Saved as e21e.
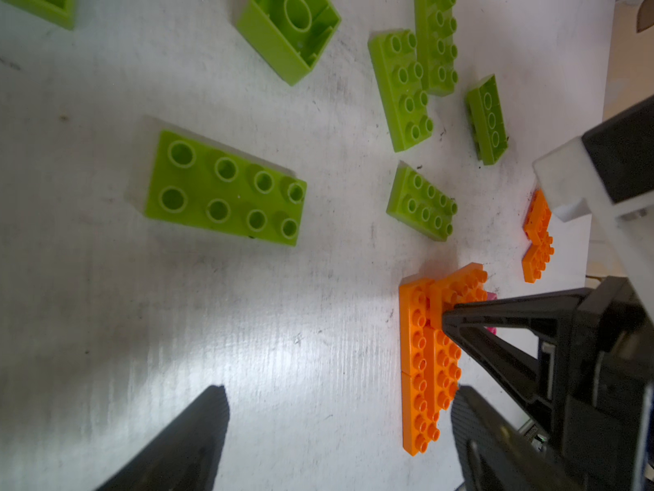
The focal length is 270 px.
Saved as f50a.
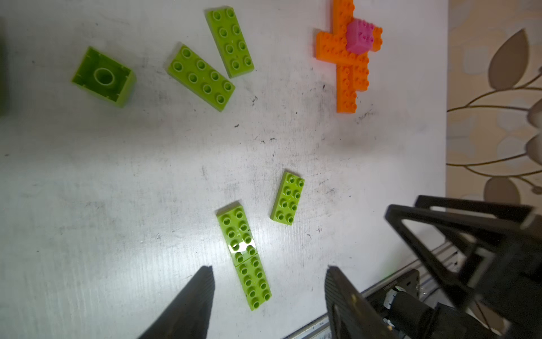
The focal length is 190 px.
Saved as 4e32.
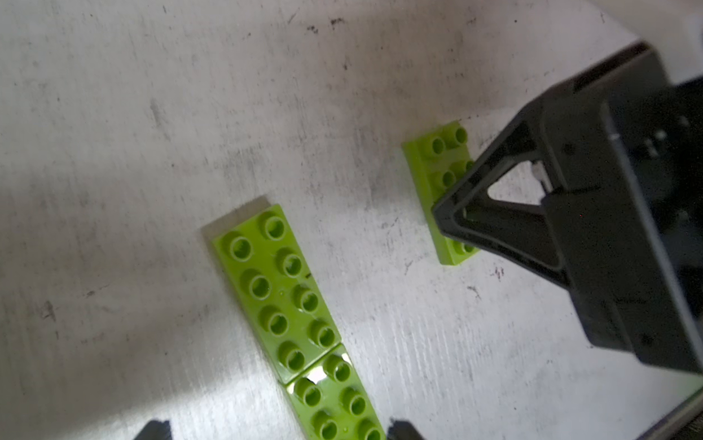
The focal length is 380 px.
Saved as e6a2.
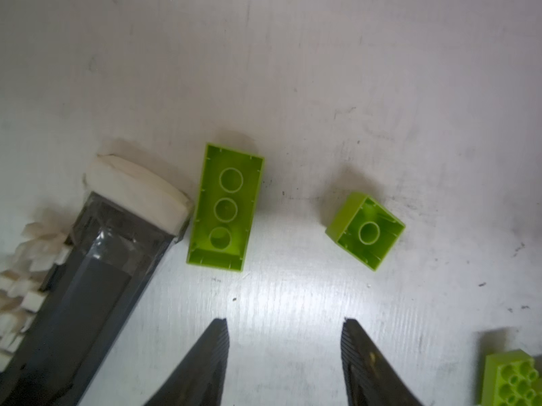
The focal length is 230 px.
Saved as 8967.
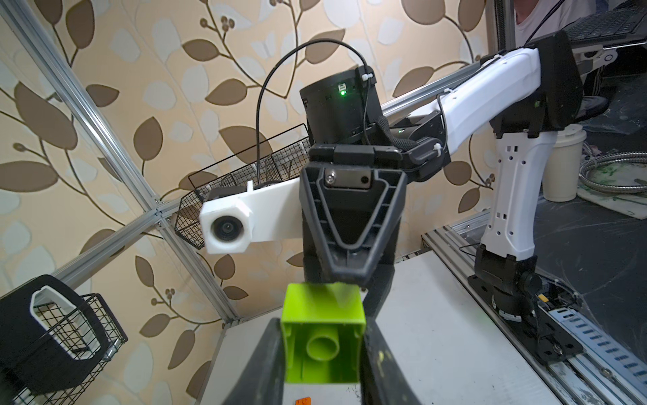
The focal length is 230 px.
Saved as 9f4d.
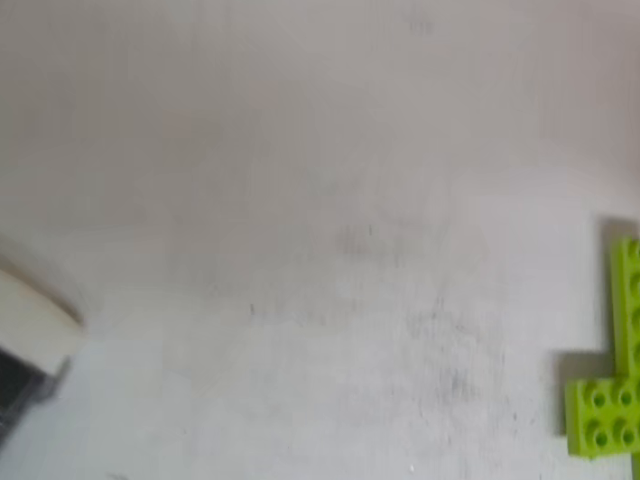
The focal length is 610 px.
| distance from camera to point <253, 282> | 233 mm |
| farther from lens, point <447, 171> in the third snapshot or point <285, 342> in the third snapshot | Point <447, 171> in the third snapshot |
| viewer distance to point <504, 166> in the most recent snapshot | 275 mm |
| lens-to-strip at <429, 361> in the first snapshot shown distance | 203 mm |
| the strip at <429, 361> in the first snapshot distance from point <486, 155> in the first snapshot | 171 mm |
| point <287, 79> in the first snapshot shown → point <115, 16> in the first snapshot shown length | 63 mm |
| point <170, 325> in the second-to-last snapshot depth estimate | 591 mm |
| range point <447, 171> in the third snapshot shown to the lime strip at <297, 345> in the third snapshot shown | 109 mm |
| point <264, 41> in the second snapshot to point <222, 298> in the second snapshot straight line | 304 mm |
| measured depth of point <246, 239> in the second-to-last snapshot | 186 mm |
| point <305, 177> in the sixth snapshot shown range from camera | 246 mm |
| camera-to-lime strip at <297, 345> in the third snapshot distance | 152 mm |
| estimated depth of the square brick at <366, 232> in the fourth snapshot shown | 129 mm |
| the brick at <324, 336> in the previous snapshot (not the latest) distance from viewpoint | 79 mm |
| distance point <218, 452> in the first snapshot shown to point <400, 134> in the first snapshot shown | 174 mm |
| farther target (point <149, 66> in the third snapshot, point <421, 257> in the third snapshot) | Point <421, 257> in the third snapshot |
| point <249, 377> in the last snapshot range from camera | 227 mm |
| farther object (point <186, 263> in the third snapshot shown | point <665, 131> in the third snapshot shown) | Point <186, 263> in the third snapshot shown |
